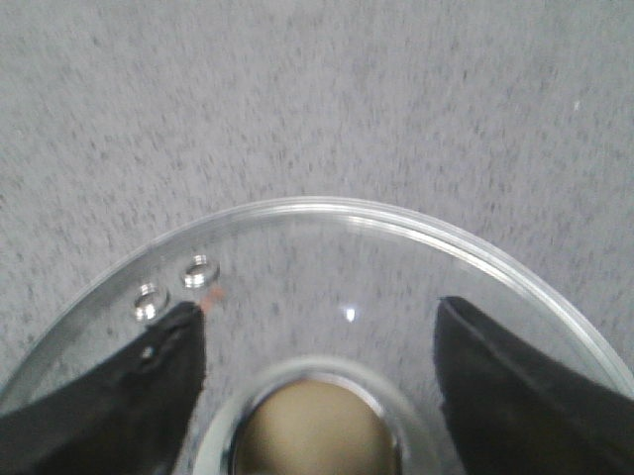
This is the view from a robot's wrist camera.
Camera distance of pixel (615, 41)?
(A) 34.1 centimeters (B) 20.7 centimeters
(A) 34.1 centimeters
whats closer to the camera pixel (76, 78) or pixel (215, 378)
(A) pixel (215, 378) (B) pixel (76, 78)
(A) pixel (215, 378)
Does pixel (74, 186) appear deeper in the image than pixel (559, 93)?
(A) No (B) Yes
(A) No
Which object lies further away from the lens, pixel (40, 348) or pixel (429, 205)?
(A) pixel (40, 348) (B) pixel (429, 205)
(B) pixel (429, 205)
